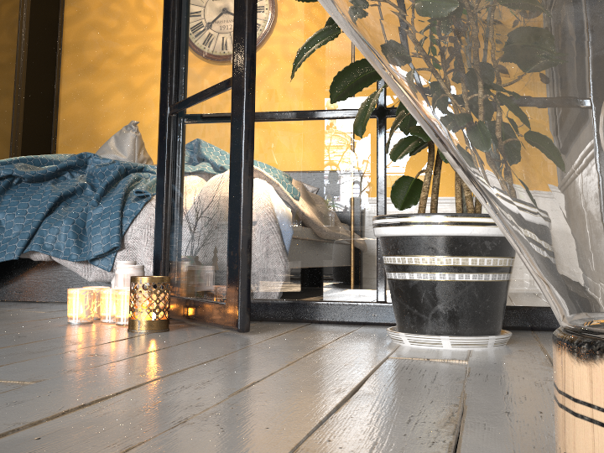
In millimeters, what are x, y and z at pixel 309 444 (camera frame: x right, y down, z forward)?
(8, 227, 802)

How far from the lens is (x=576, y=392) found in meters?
0.30

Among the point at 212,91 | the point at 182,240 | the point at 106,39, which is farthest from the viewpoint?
the point at 106,39

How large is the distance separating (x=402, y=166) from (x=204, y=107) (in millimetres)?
613

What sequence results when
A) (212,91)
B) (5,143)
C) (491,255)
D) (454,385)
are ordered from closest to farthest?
(454,385), (491,255), (212,91), (5,143)

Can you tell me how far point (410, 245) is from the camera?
1.67 m

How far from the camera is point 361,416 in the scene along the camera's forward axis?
940mm

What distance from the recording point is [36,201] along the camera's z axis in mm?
3027

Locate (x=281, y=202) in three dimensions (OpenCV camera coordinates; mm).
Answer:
(-64, -75, 2305)

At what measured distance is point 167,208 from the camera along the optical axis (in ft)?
7.72

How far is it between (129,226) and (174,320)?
65 cm

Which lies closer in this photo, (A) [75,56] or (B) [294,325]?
(B) [294,325]

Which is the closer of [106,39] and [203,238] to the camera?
[203,238]

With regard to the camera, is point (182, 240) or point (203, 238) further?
point (182, 240)

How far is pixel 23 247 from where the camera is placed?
9.51ft

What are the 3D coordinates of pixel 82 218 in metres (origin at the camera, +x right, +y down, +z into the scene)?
(-0.87, -0.03, 2.94)

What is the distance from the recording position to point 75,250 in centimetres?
285

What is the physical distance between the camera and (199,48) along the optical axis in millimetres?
2185

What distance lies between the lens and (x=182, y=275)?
222 cm

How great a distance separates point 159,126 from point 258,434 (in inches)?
67.8

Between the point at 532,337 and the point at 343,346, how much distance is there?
555mm

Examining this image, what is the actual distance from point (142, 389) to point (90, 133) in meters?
4.62

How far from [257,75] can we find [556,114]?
84.8 inches
